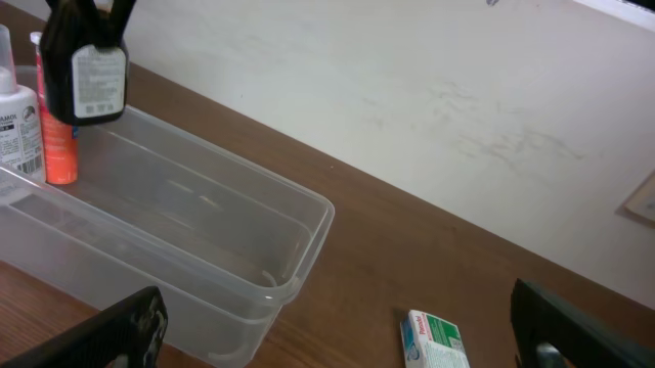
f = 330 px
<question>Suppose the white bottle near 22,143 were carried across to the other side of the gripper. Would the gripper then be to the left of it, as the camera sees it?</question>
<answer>yes</answer>
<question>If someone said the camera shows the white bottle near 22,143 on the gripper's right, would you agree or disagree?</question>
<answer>disagree</answer>
